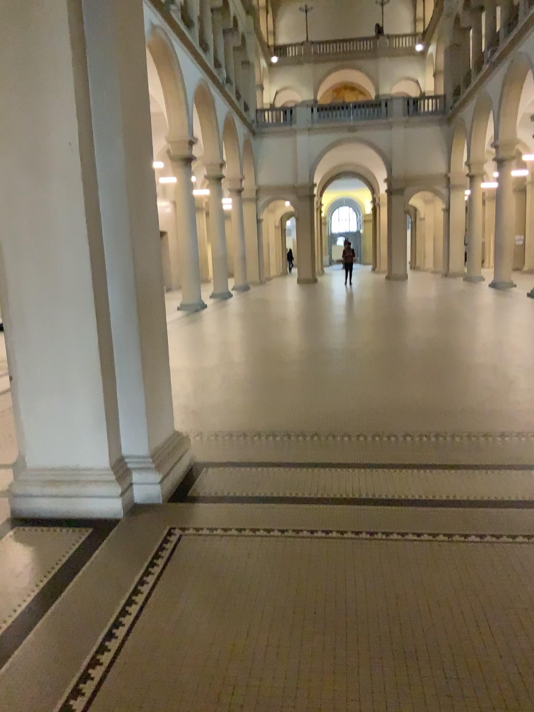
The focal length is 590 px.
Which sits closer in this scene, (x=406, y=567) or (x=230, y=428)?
(x=406, y=567)

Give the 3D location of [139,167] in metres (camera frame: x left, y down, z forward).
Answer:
(0.80, -1.14, 3.73)

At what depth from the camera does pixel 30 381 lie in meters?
3.53

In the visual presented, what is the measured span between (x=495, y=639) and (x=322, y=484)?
166 centimetres

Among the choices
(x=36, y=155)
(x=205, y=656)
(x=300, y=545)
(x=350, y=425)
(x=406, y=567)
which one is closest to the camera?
(x=205, y=656)

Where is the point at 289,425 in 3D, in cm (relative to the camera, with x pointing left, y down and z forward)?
(-19, 64, 488)

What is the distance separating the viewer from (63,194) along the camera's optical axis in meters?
3.34

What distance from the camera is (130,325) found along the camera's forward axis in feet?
12.3

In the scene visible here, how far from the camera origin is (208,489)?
385cm

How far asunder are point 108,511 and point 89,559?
473mm

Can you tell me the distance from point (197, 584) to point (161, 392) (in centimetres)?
142

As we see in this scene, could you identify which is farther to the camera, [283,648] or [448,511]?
[448,511]

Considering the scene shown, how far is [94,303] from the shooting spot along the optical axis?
3484 millimetres

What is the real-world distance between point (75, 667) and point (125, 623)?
296 mm

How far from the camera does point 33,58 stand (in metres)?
3.24

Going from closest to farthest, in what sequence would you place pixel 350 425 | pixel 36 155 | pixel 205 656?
pixel 205 656
pixel 36 155
pixel 350 425

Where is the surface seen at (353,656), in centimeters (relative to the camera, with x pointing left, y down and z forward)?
(-33, 115, 220)

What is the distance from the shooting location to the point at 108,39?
3.47 metres

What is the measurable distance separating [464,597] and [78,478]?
88.7 inches

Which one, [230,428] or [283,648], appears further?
[230,428]

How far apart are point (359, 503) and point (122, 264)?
2060mm

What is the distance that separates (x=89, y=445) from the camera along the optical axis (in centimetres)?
357

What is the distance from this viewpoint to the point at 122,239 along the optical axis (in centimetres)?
366
